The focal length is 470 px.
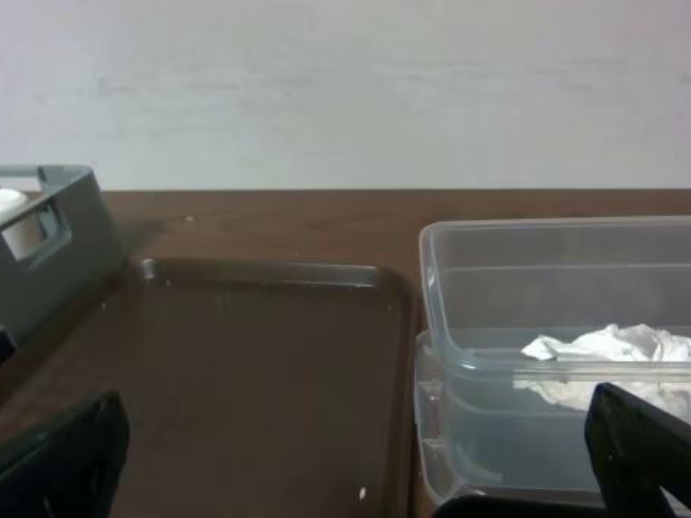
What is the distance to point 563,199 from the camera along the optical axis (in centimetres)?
55.5

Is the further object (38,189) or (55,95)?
(55,95)

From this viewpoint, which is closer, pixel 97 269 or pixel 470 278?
pixel 470 278

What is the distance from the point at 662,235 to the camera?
0.29 m

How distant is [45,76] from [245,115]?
0.27m

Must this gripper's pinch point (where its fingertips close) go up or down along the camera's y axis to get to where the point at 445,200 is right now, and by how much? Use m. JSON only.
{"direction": "up", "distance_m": 0.106}

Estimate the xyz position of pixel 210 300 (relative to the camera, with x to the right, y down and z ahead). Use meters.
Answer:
(-0.120, 0.037, 0.419)

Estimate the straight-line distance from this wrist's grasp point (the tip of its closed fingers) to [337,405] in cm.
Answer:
22.0

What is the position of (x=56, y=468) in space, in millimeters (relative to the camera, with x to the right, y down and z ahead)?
(-48, 35, 77)

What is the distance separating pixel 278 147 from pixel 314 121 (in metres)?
0.06

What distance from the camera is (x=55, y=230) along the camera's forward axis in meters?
0.41

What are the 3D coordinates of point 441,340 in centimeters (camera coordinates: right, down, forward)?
(4.3, 3.7, 21.1)

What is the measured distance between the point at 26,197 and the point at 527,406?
0.42m

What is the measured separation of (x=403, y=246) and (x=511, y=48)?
25.5cm

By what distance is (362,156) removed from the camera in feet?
1.97

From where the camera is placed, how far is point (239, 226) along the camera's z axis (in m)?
0.55

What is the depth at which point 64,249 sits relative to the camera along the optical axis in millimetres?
415

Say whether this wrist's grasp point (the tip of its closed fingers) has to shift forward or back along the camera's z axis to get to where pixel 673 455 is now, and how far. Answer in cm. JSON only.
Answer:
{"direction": "back", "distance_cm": 2.6}

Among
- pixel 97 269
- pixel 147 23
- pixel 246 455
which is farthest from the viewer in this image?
pixel 147 23

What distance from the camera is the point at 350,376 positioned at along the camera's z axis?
0.33 meters

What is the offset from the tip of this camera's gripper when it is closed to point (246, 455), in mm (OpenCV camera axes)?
(-59, 83, 183)

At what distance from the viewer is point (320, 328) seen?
0.37m

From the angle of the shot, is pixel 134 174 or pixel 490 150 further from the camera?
pixel 134 174

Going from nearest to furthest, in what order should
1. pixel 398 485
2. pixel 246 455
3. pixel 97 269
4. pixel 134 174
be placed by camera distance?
pixel 398 485, pixel 246 455, pixel 97 269, pixel 134 174

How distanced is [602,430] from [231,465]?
0.24 meters

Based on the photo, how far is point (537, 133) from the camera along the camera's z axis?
55.6cm

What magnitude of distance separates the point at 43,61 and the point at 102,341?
1.407ft
